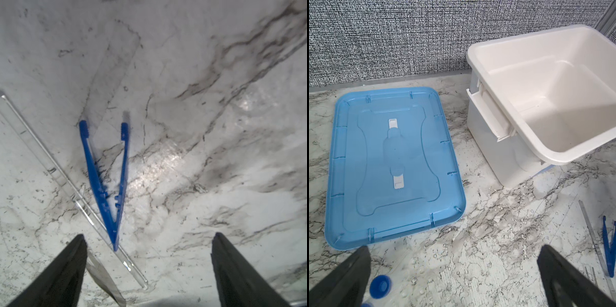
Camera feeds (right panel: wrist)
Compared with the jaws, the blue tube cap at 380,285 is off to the left.
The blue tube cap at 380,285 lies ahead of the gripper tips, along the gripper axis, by 0.02 m.
